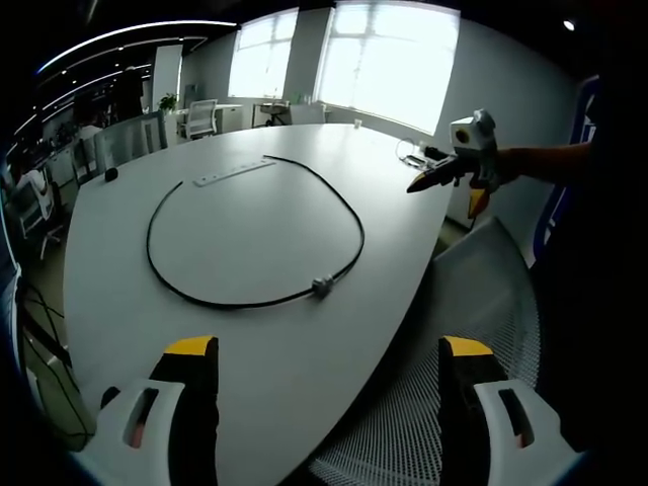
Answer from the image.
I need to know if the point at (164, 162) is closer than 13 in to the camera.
no

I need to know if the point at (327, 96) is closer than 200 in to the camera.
yes

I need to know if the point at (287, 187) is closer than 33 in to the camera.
yes

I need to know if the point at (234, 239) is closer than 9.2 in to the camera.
no

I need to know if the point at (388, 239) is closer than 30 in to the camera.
yes

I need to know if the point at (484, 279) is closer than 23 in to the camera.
yes

